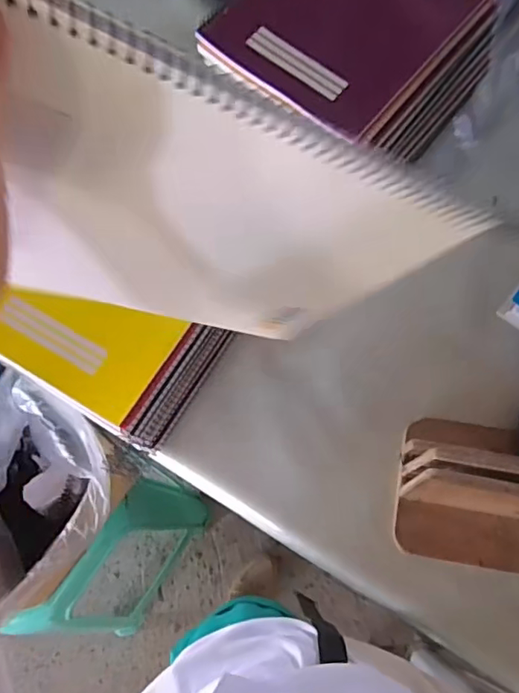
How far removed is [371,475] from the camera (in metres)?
0.523

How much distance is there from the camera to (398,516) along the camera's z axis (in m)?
0.515

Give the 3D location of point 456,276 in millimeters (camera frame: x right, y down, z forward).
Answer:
(219, -75, 618)

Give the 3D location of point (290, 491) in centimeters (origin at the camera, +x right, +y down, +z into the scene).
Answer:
(3.1, 14.7, 53.5)

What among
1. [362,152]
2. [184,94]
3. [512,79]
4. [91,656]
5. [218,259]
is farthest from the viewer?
[91,656]

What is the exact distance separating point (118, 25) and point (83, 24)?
0.011 metres

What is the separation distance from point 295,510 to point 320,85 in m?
0.415

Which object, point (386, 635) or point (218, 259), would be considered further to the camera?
point (386, 635)

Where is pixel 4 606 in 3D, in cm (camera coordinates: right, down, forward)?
(-28.2, 28.9, 58.1)

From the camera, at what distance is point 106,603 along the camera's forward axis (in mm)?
1183

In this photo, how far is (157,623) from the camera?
1176 mm

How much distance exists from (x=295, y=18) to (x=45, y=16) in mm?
458

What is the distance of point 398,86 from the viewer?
0.551 metres

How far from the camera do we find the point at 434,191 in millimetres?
267

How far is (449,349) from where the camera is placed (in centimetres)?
61.8

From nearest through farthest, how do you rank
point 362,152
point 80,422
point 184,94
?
point 184,94
point 362,152
point 80,422

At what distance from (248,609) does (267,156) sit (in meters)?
0.527

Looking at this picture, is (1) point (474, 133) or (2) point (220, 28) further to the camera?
(1) point (474, 133)

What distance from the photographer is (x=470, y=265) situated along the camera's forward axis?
0.622 meters

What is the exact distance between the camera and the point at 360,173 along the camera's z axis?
25.6 cm

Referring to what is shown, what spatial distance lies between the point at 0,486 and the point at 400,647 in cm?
97.2

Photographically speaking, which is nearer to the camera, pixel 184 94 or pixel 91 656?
pixel 184 94

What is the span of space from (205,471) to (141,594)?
81.6 cm
